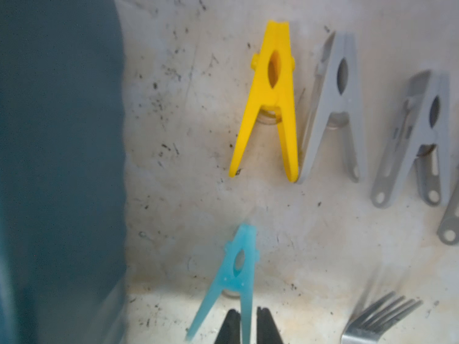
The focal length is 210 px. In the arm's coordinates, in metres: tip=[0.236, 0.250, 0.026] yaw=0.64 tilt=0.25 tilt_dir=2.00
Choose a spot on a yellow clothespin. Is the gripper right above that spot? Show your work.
Yellow clothespin: at (271, 97)
Going straight down, the gripper lands at: (250, 299)
Gap right in the picture ≈ 0.008 m
Gap up in the picture ≈ 0.085 m
Picture right, in the arm's axes = (cos(yaw), sin(yaw)) = (cos(0.64), sin(0.64)) = (0.802, 0.597)
Picture up, in the arm's axes = (-sin(yaw), cos(yaw)) = (-0.597, 0.802)
Move = gap right × picture right + gap up × picture up = 0.008 × (0.802, 0.597) + 0.085 × (-0.597, 0.802) = (-0.044, 0.073) m
Target = tip + move = (0.236, 0.250) + (-0.044, 0.073) = (0.192, 0.323) m
Length of the move = √((-0.044)² + 0.073²) = 0.085 m
Lined up (within 0.02 m)? 0.085 ≥ 0.02, so no
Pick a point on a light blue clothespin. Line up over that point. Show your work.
Light blue clothespin: at (232, 279)
Going straight down, the gripper lands at: (250, 299)
Gap right in the picture ≈ -0.008 m
Gap up in the picture ≈ 0.009 m
Picture right, in the arm's axes = (cos(yaw), sin(yaw)) = (cos(0.64), sin(0.64)) = (0.802, 0.597)
Picture up, in the arm's axes = (-sin(yaw), cos(yaw)) = (-0.597, 0.802)
Move = gap right × picture right + gap up × picture up = -0.008 × (0.802, 0.597) + 0.009 × (-0.597, 0.802) = (-0.012, 0.002) m
Target = tip + move = (0.236, 0.250) + (-0.012, 0.002) = (0.224, 0.252) m
Length of the move = √((-0.012)² + 0.002²) = 0.012 m
Lined up before the move (within 0.02 m)? 0.012 < 0.02, so yes
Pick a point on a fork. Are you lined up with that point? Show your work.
Fork: at (365, 330)
Going straight down, the gripper lands at: (250, 299)
Gap right in the picture ≈ 0.068 m
Gap up in the picture ≈ -0.029 m
Picture right, in the arm's axes = (cos(yaw), sin(yaw)) = (cos(0.64), sin(0.64)) = (0.802, 0.597)
Picture up, in the arm's axes = (-sin(yaw), cos(yaw)) = (-0.597, 0.802)
Move = gap right × picture right + gap up × picture up = 0.068 × (0.802, 0.597) + (-0.029) × (-0.597, 0.802) = (0.072, 0.017) m
Target = tip + move = (0.236, 0.250) + (0.072, 0.017) = (0.308, 0.267) m
Length of the move = √(0.072² + 0.017²) = 0.074 m
Lined up (within 0.02 m)? 0.074 ≥ 0.02, so no
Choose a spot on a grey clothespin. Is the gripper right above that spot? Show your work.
Grey clothespin: at (418, 142)
Going straight down, the gripper lands at: (250, 299)
Gap right in the picture ≈ 0.073 m
Gap up in the picture ≈ 0.071 m
Picture right, in the arm's axes = (cos(yaw), sin(yaw)) = (cos(0.64), sin(0.64)) = (0.802, 0.597)
Picture up, in the arm's axes = (-sin(yaw), cos(yaw)) = (-0.597, 0.802)
Move = gap right × picture right + gap up × picture up = 0.073 × (0.802, 0.597) + 0.071 × (-0.597, 0.802) = (0.016, 0.101) m
Target = tip + move = (0.236, 0.250) + (0.016, 0.101) = (0.252, 0.351) m
Length of the move = √(0.016² + 0.101²) = 0.102 m
Lined up (within 0.02 m)? 0.102 ≥ 0.02, so no
